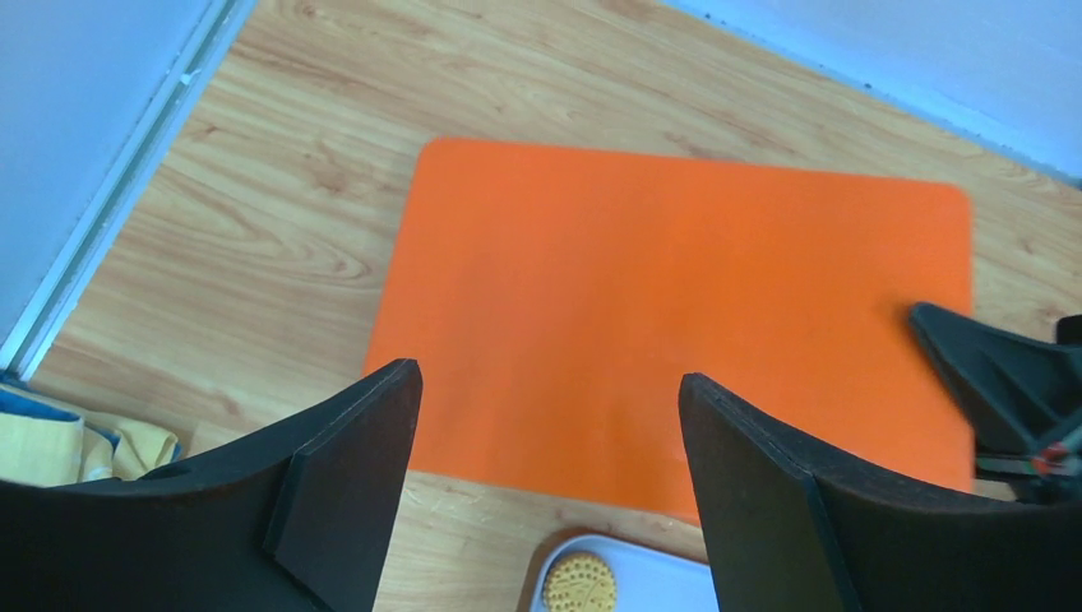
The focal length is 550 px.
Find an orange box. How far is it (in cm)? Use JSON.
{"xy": [602, 273], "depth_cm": 30.7}
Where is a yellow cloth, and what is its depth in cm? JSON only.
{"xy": [58, 453], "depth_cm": 27.7}
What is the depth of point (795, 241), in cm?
30.0
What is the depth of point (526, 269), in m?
0.312
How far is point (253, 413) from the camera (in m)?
0.350
